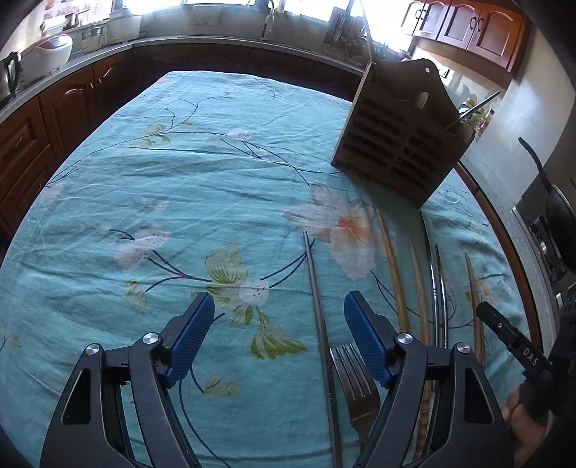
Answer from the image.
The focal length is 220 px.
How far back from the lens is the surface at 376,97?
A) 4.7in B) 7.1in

B) 7.1in

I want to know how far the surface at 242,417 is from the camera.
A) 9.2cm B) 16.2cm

A) 9.2cm

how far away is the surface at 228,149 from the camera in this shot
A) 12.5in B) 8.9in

B) 8.9in

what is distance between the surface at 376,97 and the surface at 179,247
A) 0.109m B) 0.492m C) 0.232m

C) 0.232m

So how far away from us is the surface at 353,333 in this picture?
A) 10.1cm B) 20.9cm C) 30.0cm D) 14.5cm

A) 10.1cm

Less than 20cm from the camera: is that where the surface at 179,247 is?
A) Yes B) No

A) Yes

